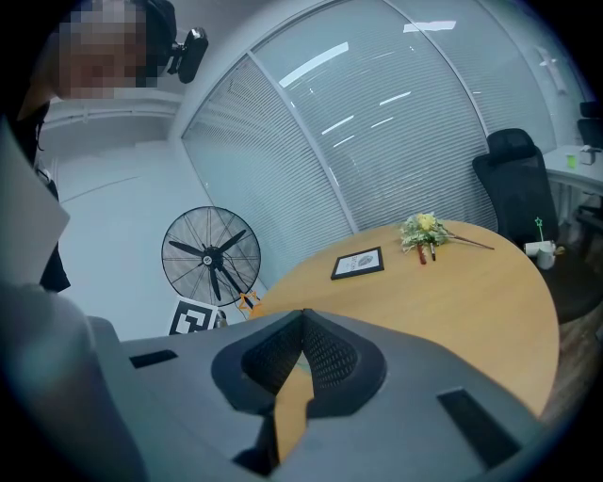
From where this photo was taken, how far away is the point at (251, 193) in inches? 41.7
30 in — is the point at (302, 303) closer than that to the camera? yes
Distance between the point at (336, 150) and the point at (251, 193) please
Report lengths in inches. 27.6
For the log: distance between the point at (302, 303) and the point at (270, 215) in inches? 30.0
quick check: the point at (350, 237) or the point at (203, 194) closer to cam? point at (350, 237)
